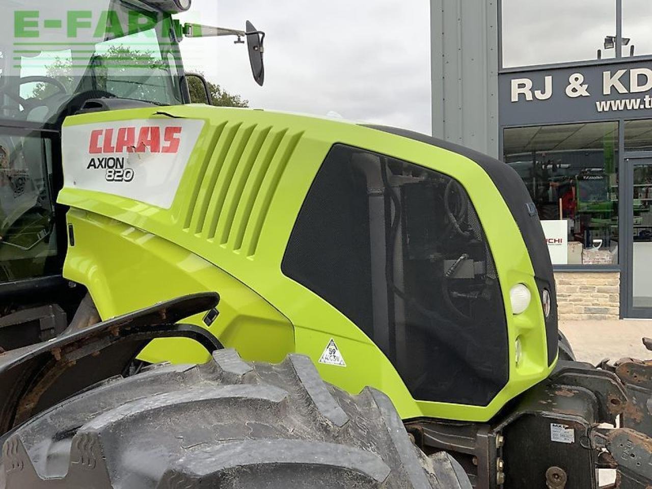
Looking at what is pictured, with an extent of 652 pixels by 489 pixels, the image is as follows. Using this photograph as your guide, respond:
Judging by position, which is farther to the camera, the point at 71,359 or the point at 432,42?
the point at 432,42

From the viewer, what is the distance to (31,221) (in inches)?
108

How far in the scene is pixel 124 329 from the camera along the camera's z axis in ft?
5.98

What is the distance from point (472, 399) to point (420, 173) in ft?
2.59

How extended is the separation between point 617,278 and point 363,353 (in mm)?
8570

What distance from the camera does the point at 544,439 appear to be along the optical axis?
6.77 ft

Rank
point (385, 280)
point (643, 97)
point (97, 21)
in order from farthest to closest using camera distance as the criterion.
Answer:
point (643, 97), point (97, 21), point (385, 280)

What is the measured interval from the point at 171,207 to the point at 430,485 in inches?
55.3

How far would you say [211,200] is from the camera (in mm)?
2242

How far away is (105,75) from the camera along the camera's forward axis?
3053 mm

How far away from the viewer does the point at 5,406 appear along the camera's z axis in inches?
68.1

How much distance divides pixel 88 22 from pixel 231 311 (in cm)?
176

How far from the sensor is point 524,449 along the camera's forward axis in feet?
6.87

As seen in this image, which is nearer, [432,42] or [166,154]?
[166,154]

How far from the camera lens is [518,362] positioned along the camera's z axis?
211 cm

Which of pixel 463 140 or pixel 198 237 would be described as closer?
pixel 198 237

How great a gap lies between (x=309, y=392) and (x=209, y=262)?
0.87 metres

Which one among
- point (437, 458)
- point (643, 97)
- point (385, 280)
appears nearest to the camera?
point (437, 458)

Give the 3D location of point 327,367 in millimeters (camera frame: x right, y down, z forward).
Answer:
(6, 421, 2072)

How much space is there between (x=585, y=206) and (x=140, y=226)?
8850mm

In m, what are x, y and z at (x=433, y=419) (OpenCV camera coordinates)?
(0.37, 0.61, 2.11)

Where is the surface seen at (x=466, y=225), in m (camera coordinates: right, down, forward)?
(0.47, -0.06, 2.01)

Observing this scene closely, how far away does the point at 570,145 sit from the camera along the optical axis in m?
9.73
